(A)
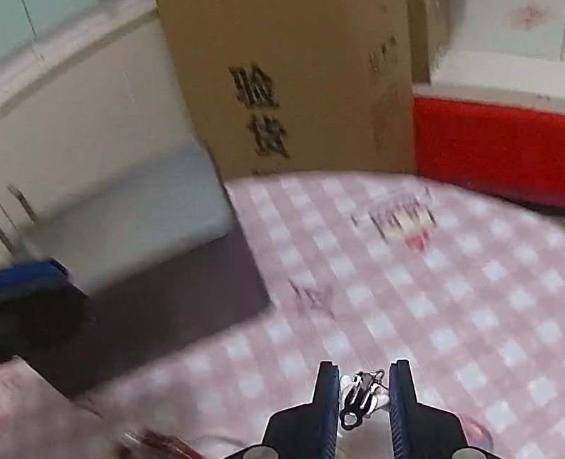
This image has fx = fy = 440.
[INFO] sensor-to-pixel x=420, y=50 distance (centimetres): 104.5
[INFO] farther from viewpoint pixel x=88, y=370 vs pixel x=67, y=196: pixel x=67, y=196
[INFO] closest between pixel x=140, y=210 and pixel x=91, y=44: pixel x=140, y=210
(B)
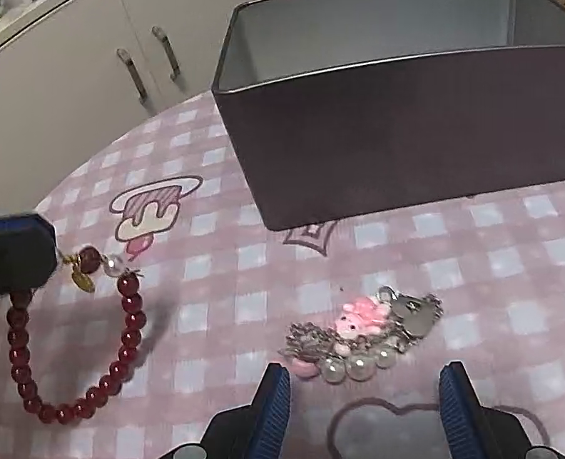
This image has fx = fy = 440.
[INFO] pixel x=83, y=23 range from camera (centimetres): 56.5
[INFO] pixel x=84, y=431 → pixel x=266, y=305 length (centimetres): 8.9
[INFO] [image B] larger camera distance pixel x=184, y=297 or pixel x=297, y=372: pixel x=184, y=297
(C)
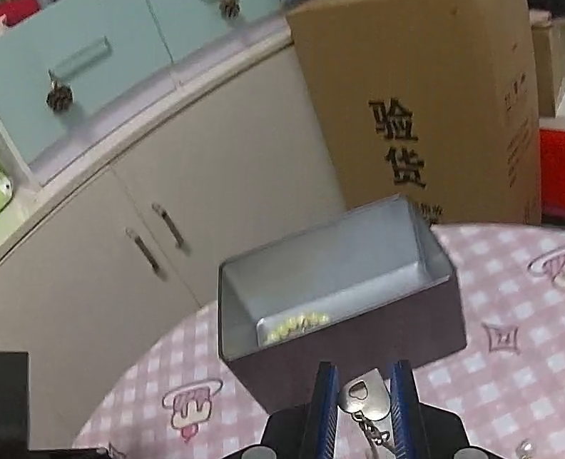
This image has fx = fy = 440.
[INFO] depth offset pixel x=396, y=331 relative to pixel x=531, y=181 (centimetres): -74.2
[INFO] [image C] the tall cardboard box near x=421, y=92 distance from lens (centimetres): 81.0
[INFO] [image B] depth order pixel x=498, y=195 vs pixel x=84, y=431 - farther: pixel x=498, y=195
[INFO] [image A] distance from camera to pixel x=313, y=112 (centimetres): 85.8
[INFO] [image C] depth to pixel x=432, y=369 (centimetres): 25.8
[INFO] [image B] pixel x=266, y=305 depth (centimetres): 16.3
